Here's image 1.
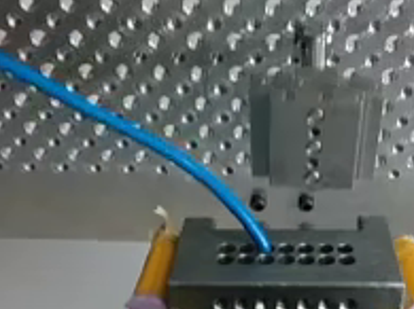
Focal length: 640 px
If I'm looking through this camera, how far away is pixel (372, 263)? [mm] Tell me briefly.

Along the camera's viewing axis, pixel (372, 263) is 114 mm out.

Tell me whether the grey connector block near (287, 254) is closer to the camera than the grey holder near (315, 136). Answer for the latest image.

yes

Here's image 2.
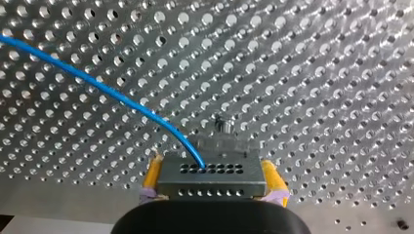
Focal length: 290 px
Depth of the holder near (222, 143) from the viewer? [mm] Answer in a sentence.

In this image, the depth of the holder near (222, 143) is roughly 140 mm.

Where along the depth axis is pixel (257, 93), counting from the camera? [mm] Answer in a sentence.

Relative to the camera, pixel (257, 93) sits at a depth of 273 mm.

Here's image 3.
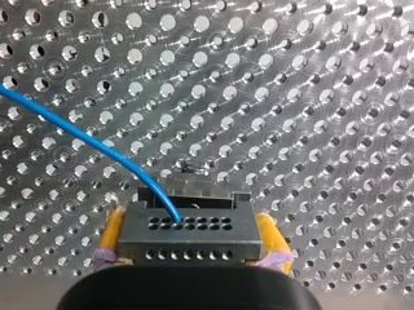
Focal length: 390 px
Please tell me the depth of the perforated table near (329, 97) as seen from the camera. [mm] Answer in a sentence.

From the look of it, the perforated table near (329, 97) is 253 mm from the camera.

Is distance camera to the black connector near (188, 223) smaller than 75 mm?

no

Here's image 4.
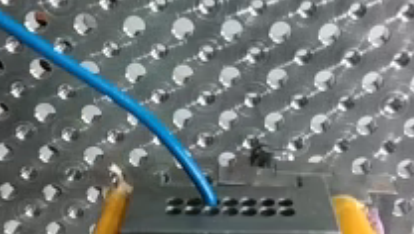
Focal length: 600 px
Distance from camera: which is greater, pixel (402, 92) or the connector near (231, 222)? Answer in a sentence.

Between pixel (402, 92) and the connector near (231, 222), the more distant from the lens is pixel (402, 92).

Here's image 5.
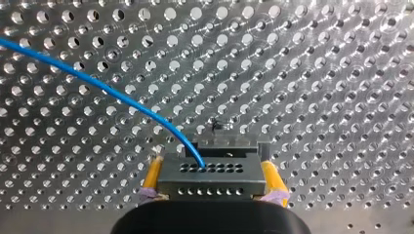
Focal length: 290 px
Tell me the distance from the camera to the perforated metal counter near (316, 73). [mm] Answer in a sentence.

The camera sees the perforated metal counter near (316, 73) at a depth of 247 mm.

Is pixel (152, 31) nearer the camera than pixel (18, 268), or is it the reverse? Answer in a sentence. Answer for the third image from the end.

Comparing pixel (152, 31) with pixel (18, 268), the nearer to the camera is pixel (152, 31).

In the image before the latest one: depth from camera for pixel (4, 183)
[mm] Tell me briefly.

In camera coordinates, pixel (4, 183) has a depth of 278 mm.

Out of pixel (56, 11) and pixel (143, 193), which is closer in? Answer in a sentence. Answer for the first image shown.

Of pixel (56, 11) and pixel (143, 193), the shallower in depth is pixel (56, 11).

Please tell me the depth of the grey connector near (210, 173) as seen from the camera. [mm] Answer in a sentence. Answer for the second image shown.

The picture puts the grey connector near (210, 173) at a depth of 119 mm.

